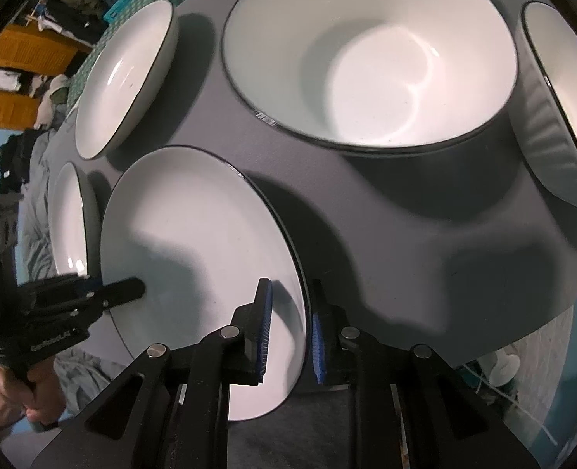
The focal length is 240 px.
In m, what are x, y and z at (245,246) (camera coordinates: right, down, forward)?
(-0.025, 0.007, 0.139)

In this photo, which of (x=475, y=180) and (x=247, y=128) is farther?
(x=247, y=128)

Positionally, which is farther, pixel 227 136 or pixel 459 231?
pixel 227 136

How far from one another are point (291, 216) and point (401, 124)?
0.089m

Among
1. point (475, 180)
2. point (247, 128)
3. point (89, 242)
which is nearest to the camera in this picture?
point (475, 180)

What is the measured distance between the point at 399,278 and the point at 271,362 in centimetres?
9.0

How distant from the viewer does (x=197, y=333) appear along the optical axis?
165 mm

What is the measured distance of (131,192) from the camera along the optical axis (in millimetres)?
150

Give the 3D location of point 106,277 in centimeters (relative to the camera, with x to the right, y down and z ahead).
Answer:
(-16.3, 3.9, 16.5)

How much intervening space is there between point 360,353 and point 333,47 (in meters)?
0.173

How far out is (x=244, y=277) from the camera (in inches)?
5.67

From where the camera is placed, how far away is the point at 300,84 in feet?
0.417

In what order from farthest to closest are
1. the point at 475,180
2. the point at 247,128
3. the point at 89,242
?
the point at 89,242, the point at 247,128, the point at 475,180

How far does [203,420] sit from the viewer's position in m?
0.041

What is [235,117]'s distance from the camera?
0.157m

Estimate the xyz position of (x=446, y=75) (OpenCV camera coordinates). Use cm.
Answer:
(10.1, -10.0, 10.2)

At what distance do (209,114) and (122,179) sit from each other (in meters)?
0.084

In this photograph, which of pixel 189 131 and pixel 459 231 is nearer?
pixel 459 231

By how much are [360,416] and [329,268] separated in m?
0.105

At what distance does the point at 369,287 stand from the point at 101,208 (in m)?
0.307

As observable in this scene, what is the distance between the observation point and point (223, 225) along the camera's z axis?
0.144m

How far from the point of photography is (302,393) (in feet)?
0.519

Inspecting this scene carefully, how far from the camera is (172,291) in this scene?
17.2 centimetres
